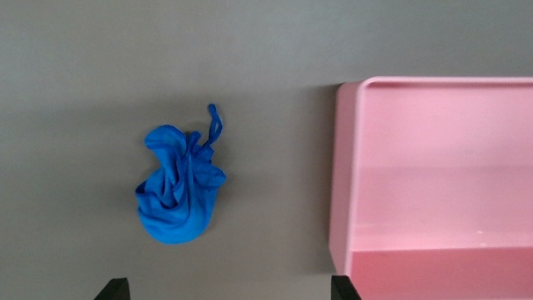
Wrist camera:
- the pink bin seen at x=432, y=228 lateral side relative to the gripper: Right
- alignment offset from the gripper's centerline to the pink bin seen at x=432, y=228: Right 9.9 in, down 2.6 in
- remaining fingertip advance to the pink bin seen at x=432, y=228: 11.0 in
